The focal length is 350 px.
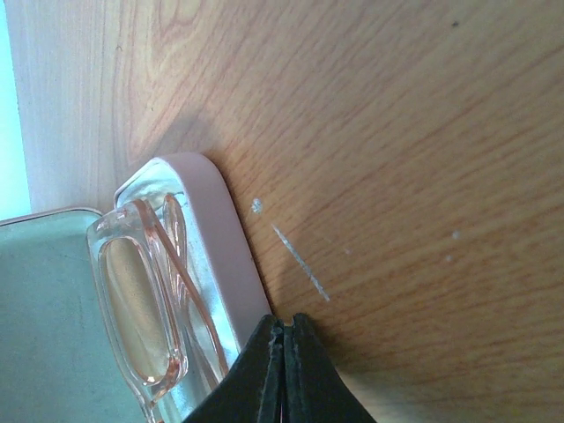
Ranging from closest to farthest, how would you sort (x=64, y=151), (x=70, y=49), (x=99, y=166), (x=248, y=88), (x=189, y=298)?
(x=248, y=88) → (x=189, y=298) → (x=70, y=49) → (x=99, y=166) → (x=64, y=151)

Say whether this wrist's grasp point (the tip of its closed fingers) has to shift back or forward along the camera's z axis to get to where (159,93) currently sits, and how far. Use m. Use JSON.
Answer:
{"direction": "forward", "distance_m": 0.023}

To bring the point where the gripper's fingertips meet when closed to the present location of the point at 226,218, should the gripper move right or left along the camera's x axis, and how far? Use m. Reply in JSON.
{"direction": "left", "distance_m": 0.017}

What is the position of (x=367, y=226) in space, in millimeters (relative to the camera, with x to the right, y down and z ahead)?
(17, 3, 69)

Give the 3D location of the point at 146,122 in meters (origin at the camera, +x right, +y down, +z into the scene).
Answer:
(-0.052, -0.034, 0.133)

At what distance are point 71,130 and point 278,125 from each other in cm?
19.7

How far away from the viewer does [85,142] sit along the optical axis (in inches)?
8.03

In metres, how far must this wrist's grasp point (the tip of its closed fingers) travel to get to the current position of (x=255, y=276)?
0.017

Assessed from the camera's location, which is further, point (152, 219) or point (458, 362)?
point (152, 219)

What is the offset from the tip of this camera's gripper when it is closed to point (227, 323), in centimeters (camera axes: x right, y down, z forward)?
(-1.7, 0.1, 0.5)

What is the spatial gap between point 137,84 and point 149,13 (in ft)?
0.092

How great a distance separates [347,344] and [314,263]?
21 millimetres

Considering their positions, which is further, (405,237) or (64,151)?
(64,151)

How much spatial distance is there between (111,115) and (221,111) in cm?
9.1

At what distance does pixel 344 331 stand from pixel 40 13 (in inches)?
9.36

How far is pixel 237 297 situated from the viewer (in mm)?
96

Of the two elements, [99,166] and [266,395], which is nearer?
[266,395]

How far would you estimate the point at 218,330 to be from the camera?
106mm

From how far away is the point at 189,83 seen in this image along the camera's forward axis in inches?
4.05

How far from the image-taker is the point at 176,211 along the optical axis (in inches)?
4.10

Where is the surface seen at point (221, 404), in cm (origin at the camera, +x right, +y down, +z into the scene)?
(-0.9, 3.0, 5.3)

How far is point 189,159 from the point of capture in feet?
0.322

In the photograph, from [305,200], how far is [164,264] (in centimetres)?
6.0

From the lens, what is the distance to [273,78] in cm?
7.7

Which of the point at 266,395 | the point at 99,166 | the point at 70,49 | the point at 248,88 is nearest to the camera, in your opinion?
the point at 266,395

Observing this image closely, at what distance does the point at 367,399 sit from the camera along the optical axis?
0.083m

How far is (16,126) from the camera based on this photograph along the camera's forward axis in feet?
1.376
